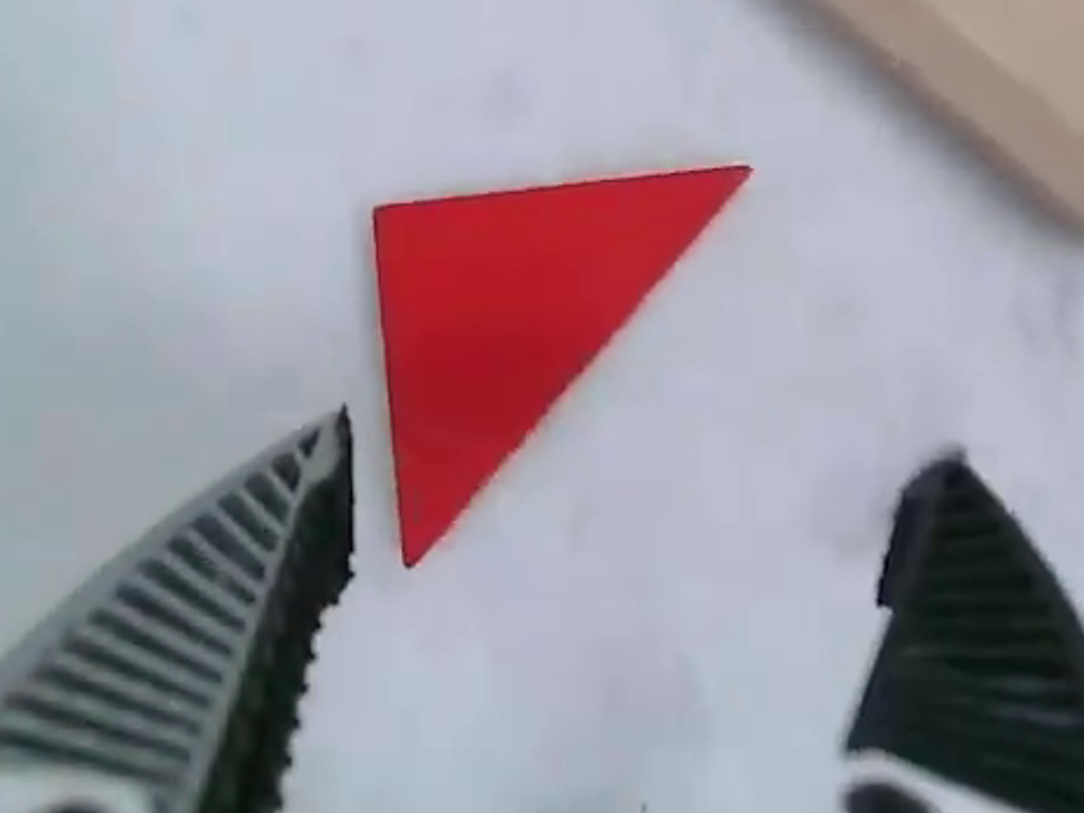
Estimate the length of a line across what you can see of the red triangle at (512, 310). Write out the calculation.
True size ≈ 4.7 cm
Edge pixels: (388, 204), (583, 371)
Size in pixels = √((583 − 388)² + (371 − 204)²) = 257 px
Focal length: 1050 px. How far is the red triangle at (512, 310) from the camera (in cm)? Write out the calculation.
Distance = focal length × true size ÷ size in pixels = 1050 × 4.7 ÷ 257 = 19.2 cm
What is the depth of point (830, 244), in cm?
17.7
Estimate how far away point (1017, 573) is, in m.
0.098
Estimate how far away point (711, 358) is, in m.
0.184
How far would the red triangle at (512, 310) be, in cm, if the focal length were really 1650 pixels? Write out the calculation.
Distance = focal length × true size ÷ size in pixels = 1650 × 4.7 ÷ 257 = 30.2 cm
